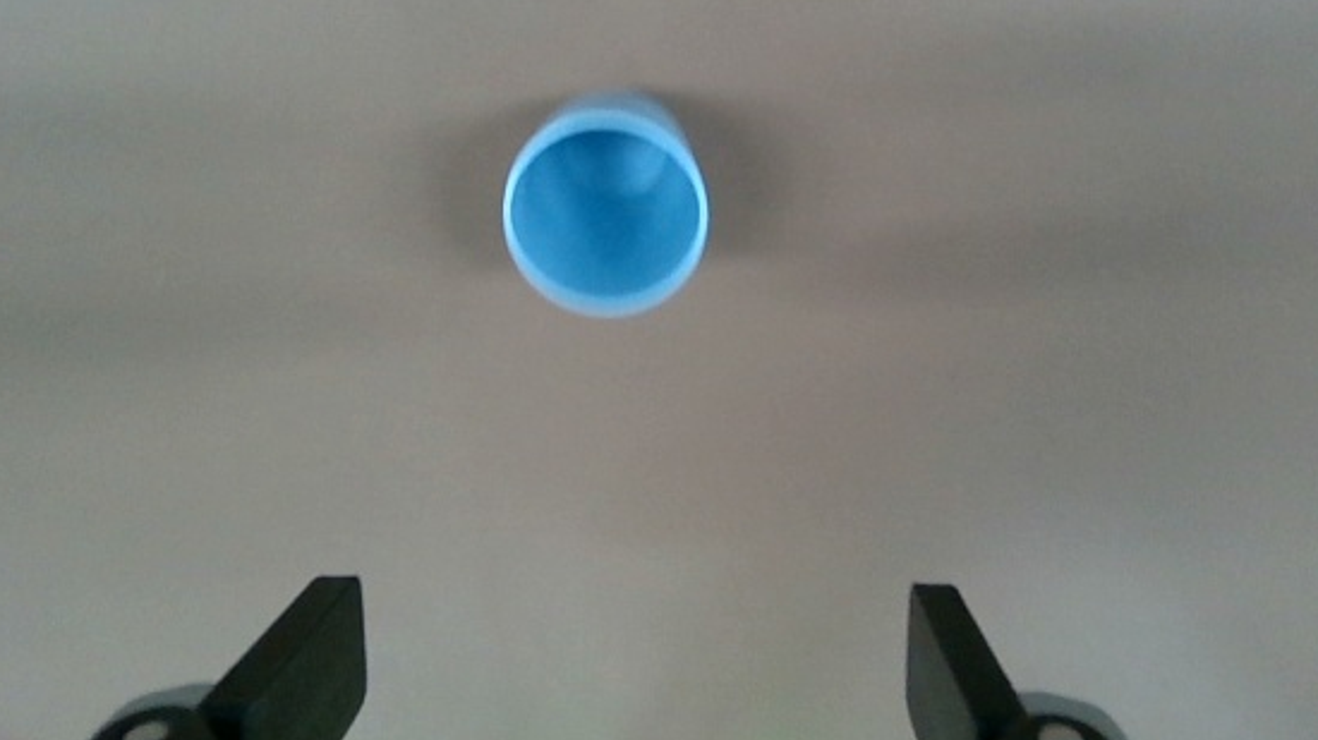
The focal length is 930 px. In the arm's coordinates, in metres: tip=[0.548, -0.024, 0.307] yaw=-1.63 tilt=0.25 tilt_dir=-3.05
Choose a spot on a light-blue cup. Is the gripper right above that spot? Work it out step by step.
Light-blue cup: pixel (607, 207)
Spot straight below the gripper: (652, 162)
Gap right in the picture: about -0.022 m
Gap up in the picture: about -0.019 m
Picture right, in the arm's axes = (cos(yaw), sin(yaw)) = (cos(-1.63), sin(-1.63)) = (-0.059, -0.998)
Picture up, in the arm's axes = (-sin(yaw), cos(yaw)) = (0.998, -0.059)
Move = gap right * picture right + gap up * picture up = -0.022 * (-0.059, -0.998) + (-0.019) * (0.998, -0.059) = (-0.018, 0.023) m
Target = tip + move = (0.548, -0.024) + (-0.018, 0.023) = (0.530, -0.001) m
Distance to move = sqrt((-0.018)^2 + 0.023^2) = 0.029 m
Lined up (within 0.02 m)? 0.029 >= 0.02, so no
